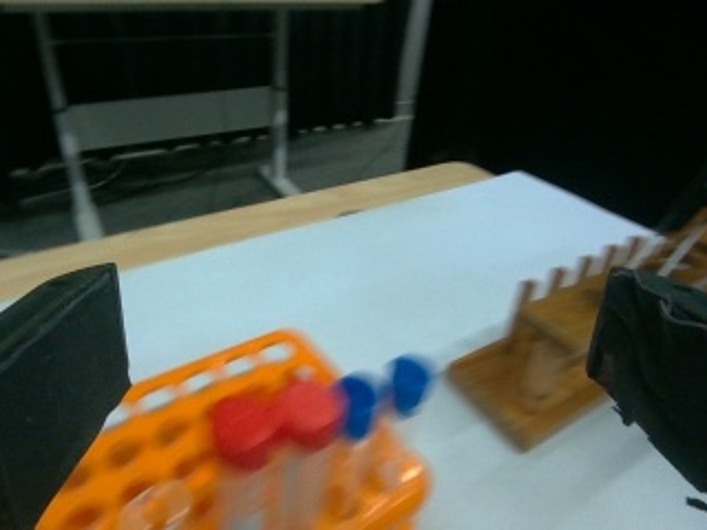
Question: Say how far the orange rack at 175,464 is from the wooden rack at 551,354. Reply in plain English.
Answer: As the crow flies, the orange rack at 175,464 to the wooden rack at 551,354 is 0.20 metres.

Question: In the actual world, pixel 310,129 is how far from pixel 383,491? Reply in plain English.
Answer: The actual distance between pixel 310,129 and pixel 383,491 is close to 2.43 metres.

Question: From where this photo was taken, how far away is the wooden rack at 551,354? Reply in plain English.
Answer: The distance from the camera to the wooden rack at 551,354 is 0.27 metres.

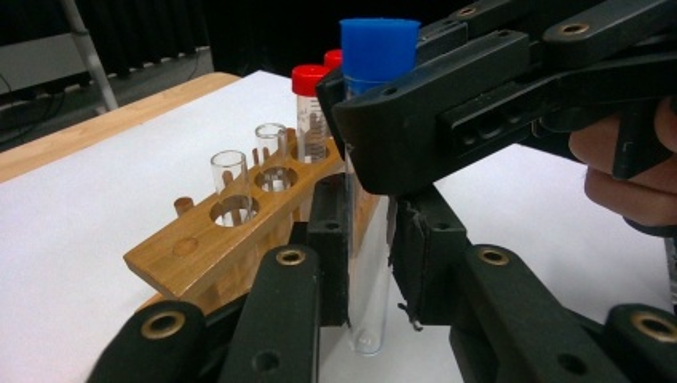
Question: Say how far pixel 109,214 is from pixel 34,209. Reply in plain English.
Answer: As the crow flies, pixel 109,214 to pixel 34,209 is 0.06 metres.

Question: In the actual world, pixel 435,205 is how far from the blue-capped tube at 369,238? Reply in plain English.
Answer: The actual distance between pixel 435,205 and the blue-capped tube at 369,238 is close to 0.02 metres.

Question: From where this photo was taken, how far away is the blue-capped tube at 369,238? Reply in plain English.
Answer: The distance from the camera to the blue-capped tube at 369,238 is 0.09 metres.

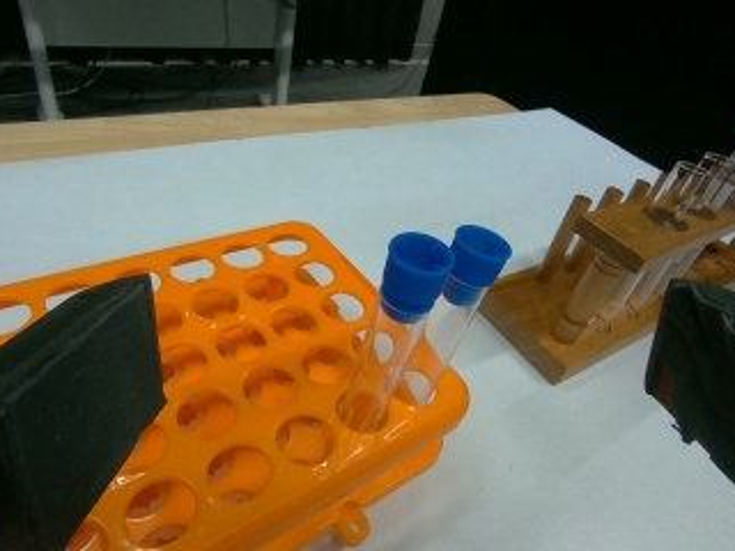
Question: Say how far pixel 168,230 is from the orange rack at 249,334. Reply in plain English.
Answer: As the crow flies, pixel 168,230 to the orange rack at 249,334 is 0.14 metres.

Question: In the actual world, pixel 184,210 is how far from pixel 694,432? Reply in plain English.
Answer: The actual distance between pixel 184,210 and pixel 694,432 is close to 0.29 metres.

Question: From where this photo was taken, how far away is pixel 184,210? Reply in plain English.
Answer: The distance from the camera to pixel 184,210 is 0.31 metres.

